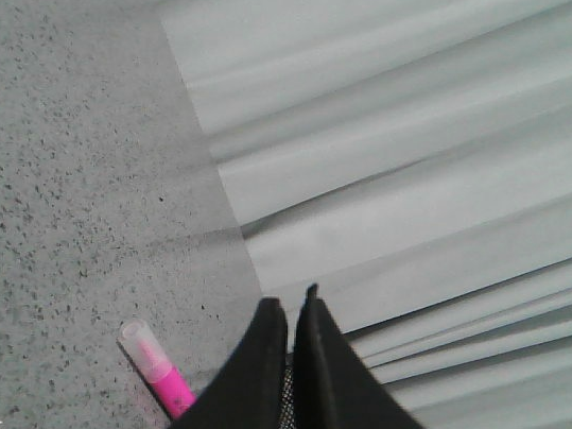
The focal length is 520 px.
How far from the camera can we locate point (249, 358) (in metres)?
0.088

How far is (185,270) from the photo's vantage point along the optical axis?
41.4 centimetres

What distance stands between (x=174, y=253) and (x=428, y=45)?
1.245 feet

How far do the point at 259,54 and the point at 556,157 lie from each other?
410 millimetres

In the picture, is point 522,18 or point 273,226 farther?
point 273,226

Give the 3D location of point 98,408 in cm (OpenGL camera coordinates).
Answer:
(-8.3, -8.5, -23.8)

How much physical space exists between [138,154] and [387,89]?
372 millimetres

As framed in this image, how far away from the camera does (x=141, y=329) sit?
0.276 meters

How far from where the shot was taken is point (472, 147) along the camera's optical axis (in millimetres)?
691

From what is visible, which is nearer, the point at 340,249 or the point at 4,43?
the point at 4,43

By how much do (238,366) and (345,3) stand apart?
56.9 centimetres

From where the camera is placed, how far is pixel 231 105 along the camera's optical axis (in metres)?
0.613

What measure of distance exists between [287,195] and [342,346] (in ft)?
1.923

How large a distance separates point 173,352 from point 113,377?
0.293 feet

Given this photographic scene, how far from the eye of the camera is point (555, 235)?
0.773 metres

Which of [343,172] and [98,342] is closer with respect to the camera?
[98,342]

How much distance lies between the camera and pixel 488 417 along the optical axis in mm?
935

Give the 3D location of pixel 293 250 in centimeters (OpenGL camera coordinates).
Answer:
(1.0, -4.9, -72.0)

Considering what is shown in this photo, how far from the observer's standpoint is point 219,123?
0.627 metres

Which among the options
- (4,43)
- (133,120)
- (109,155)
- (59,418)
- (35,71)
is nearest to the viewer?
(59,418)

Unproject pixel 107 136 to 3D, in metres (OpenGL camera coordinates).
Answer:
(-0.112, 0.049, -0.330)

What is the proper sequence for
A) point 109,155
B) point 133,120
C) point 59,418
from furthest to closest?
point 133,120
point 109,155
point 59,418

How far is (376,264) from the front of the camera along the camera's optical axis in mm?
726
